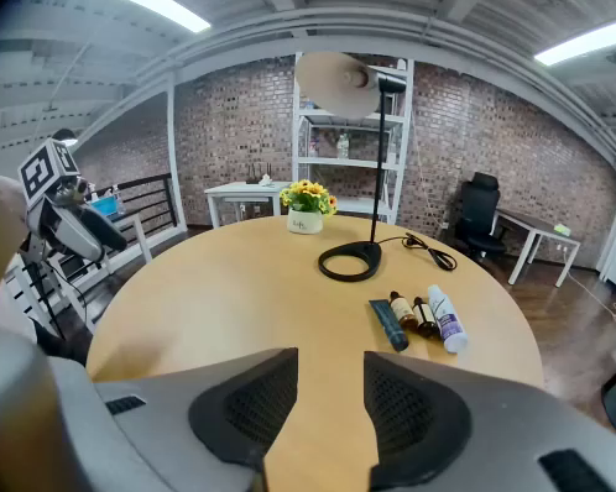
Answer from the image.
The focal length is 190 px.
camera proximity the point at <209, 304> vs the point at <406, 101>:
point at <209, 304>
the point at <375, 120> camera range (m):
1.49
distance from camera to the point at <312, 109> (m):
1.45
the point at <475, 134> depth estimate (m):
1.60
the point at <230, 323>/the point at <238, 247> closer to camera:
point at <230, 323>
